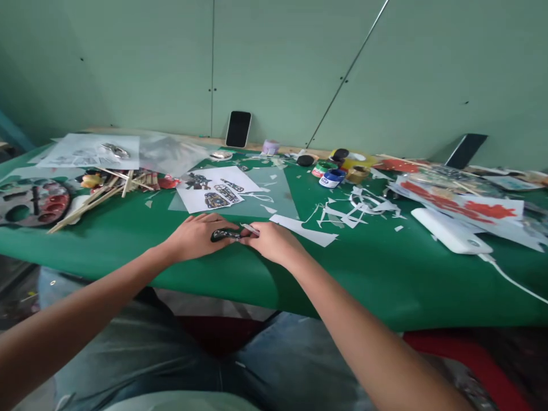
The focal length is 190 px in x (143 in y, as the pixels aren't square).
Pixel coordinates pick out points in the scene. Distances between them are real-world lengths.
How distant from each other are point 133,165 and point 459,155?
1.19 metres

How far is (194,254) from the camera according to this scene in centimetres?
27.3

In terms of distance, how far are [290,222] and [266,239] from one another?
142 millimetres

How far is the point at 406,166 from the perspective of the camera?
0.80 m

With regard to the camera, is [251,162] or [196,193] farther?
[251,162]

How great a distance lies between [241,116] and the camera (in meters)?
0.66

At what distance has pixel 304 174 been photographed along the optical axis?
0.64 meters

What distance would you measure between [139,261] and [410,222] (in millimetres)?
613

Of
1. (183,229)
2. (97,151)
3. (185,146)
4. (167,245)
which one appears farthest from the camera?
(185,146)

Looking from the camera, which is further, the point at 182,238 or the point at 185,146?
the point at 185,146

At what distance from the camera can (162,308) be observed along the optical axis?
14.23 inches

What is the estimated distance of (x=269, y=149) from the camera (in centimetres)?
66.9

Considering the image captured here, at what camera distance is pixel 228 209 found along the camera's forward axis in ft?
1.34

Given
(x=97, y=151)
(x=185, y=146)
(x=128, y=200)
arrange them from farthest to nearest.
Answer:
1. (x=185, y=146)
2. (x=97, y=151)
3. (x=128, y=200)

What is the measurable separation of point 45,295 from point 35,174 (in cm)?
38.4

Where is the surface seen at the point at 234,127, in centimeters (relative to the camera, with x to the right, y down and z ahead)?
(-14.4, -37.5, 67.0)

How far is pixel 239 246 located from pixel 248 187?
23.3 centimetres

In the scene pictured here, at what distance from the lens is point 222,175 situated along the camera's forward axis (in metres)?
0.52

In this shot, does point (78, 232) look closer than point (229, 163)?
Yes

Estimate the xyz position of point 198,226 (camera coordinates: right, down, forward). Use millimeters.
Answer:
(-128, 47, 296)

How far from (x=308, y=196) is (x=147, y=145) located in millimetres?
547

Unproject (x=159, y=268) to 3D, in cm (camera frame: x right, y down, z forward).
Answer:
(-16.6, 12.5, 23.9)

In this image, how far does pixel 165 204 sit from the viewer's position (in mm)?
376
